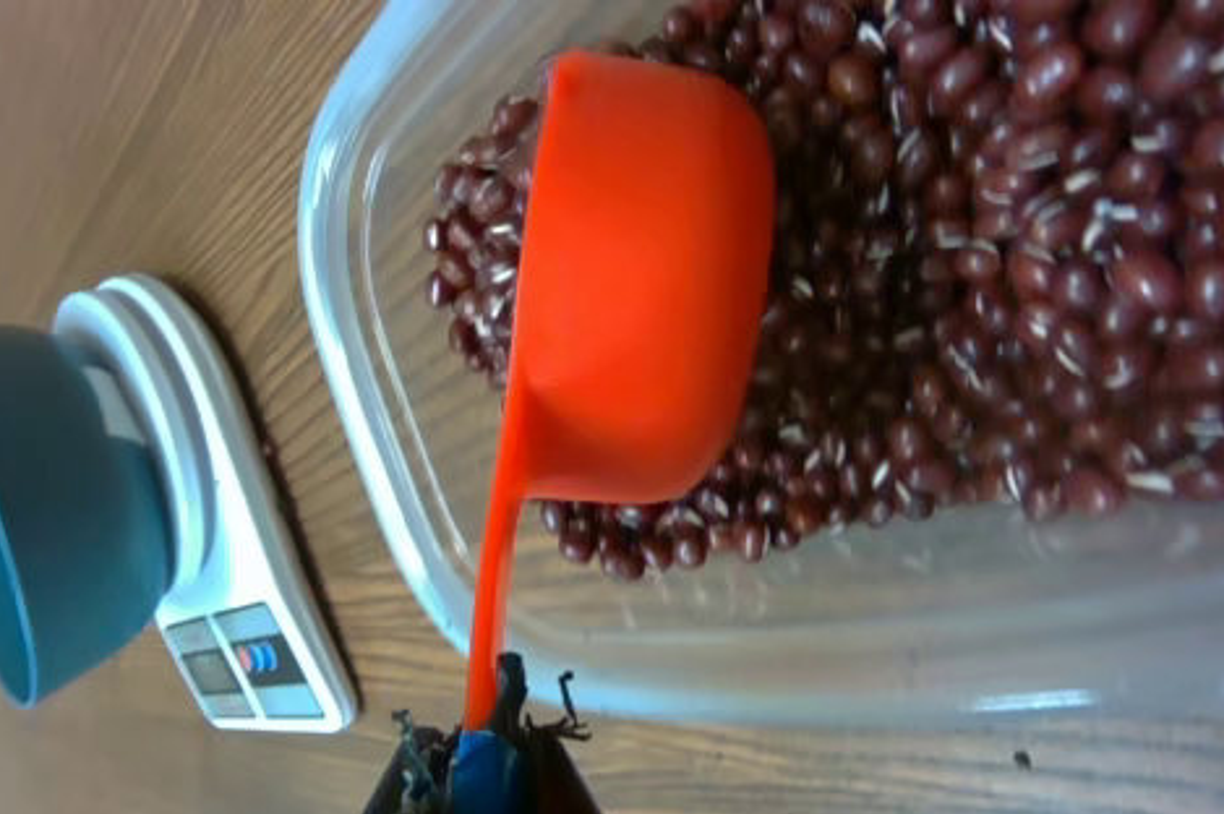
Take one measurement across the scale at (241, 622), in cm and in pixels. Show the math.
Actual span ≈ 21.5 cm
Edge pixels: (109, 279), (284, 732)
Span in the image = √((284 − 109)² + (732 − 279)²) = 486 px
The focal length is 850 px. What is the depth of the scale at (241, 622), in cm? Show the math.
Depth = focal length × actual span ÷ span in the image = 850 × 21.5 ÷ 486 = 37.6 cm
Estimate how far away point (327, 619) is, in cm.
35.8
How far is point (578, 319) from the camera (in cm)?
10.3
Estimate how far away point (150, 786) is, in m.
0.638
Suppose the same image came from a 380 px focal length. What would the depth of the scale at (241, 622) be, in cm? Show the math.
Depth = focal length × actual span ÷ span in the image = 380 × 21.5 ÷ 486 = 16.8 cm
